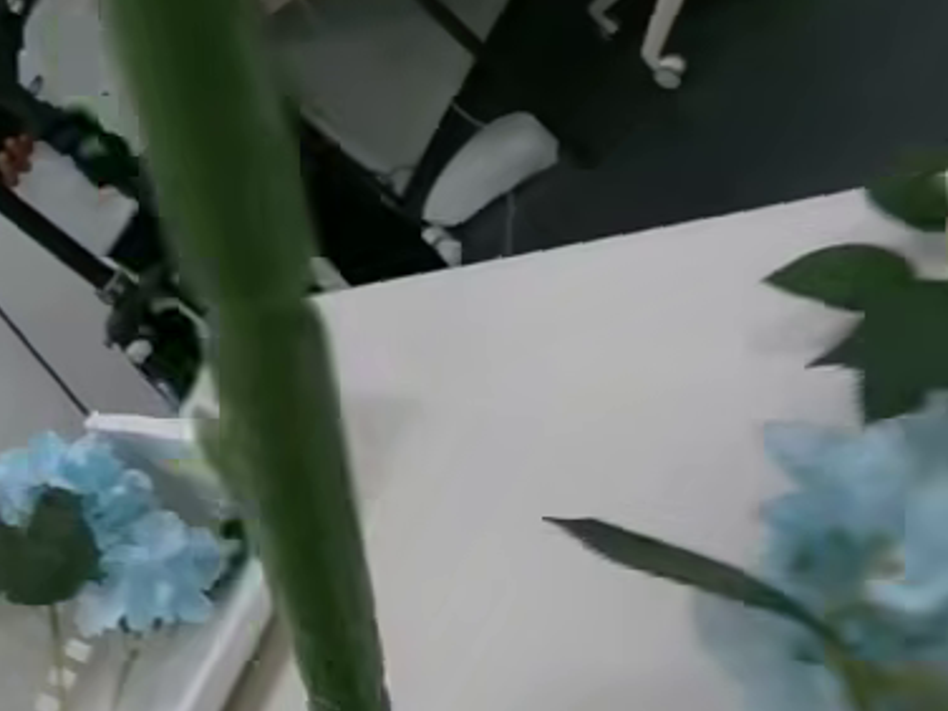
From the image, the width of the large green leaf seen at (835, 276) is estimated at 1.1 inches.
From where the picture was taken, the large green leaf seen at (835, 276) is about 16.6 inches away.
